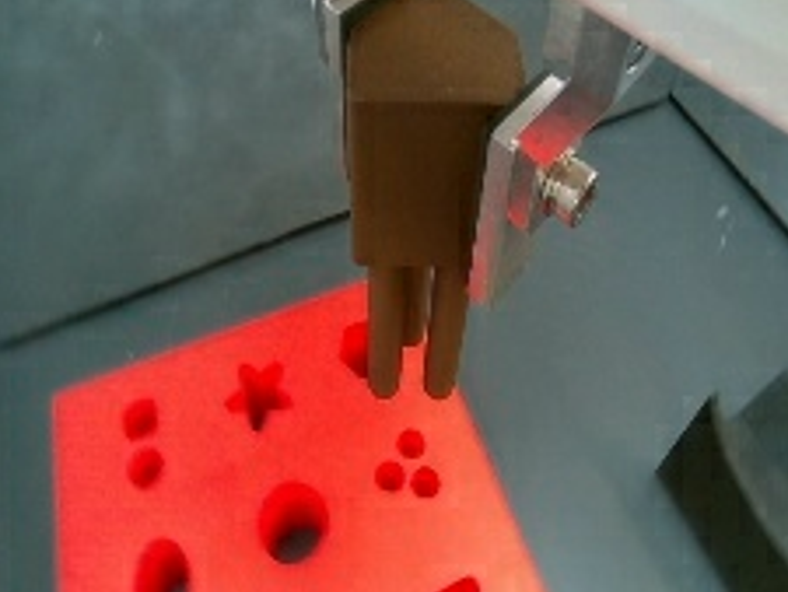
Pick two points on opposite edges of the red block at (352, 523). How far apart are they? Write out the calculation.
True span ≈ 24.3 cm
Endpoints: (57, 523), (513, 523)
Span in pixels = 513 − 57 = 456 px
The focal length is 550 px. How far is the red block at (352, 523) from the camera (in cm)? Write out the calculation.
Depth = focal length × true span ÷ span in pixels = 550 × 24.3 ÷ 456 = 29.3 cm
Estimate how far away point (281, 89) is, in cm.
43.3
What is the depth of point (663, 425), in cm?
39.3
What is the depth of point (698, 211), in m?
0.500
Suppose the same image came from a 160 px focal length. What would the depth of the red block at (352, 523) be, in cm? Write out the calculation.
Depth = focal length × true span ÷ span in pixels = 160 × 24.3 ÷ 456 = 8.5 cm
